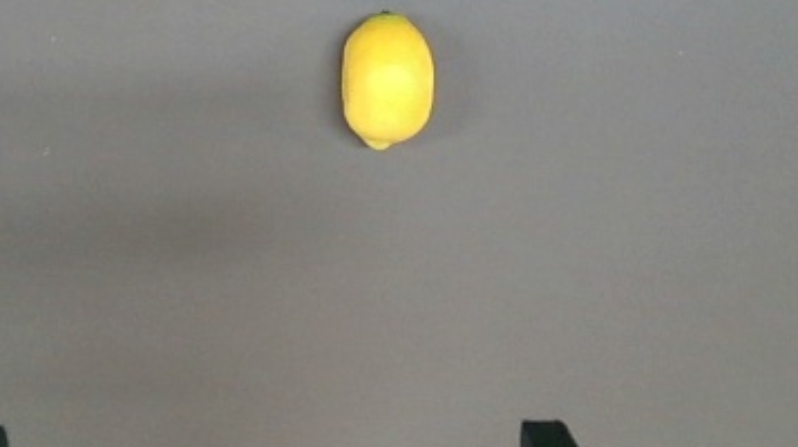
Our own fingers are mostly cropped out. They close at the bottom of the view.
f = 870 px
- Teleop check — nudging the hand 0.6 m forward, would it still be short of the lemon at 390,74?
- no
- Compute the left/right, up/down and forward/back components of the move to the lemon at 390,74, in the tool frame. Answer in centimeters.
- The gripper should go 5.7 cm right, 4.6 cm up and 39.4 cm forward.
